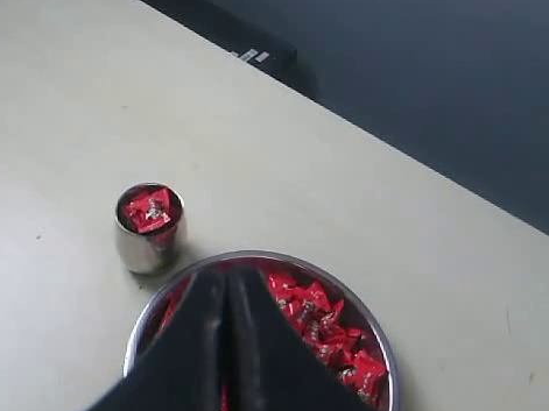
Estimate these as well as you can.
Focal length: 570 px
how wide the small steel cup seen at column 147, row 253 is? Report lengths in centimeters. About 6.7 cm.
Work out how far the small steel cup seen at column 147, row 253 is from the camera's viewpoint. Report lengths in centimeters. Its depth is about 54.3 cm.
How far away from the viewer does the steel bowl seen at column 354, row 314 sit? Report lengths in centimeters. Close to 54.6 cm.
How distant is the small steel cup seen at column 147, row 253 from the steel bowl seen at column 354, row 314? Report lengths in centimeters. It comes to 20.5 cm.
